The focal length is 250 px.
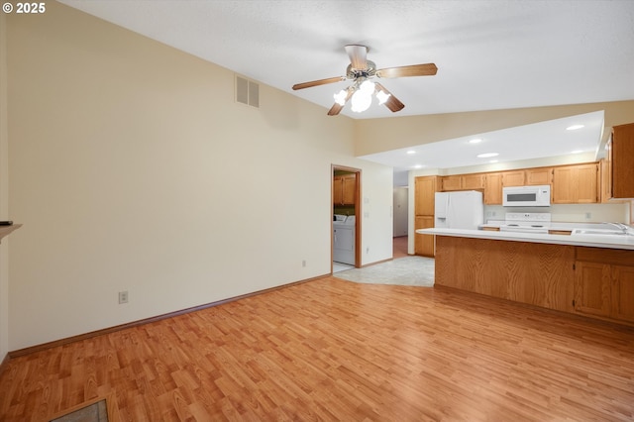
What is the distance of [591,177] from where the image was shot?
182 inches

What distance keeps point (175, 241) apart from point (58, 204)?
40.1 inches

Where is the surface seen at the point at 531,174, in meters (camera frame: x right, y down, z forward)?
(4.54, -0.76, 5.32)

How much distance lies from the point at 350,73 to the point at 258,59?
1.21 metres

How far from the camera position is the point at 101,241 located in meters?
2.43

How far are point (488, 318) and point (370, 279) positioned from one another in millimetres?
1837

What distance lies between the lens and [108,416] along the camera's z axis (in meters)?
1.49

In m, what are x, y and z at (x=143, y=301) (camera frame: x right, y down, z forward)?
(-1.84, 0.96, 2.66)

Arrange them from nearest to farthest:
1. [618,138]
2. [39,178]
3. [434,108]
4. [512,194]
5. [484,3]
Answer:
[484,3] < [39,178] < [618,138] < [434,108] < [512,194]

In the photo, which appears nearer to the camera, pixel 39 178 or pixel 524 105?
pixel 39 178

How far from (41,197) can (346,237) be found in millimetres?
4589

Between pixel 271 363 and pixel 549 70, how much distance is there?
346 cm

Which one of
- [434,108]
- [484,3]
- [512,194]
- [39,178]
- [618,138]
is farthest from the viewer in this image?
[512,194]

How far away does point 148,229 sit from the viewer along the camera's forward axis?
269cm

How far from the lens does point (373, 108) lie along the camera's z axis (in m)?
3.98

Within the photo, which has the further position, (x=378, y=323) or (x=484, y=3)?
(x=378, y=323)

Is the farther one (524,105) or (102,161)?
(524,105)

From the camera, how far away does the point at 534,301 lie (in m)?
3.17

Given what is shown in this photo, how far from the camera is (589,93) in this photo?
2508 mm

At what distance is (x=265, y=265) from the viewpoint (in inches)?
146

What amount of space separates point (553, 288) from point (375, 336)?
2.38 m

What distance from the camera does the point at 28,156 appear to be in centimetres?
211

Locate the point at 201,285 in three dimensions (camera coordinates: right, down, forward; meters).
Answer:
(-1.41, 0.92, 3.08)
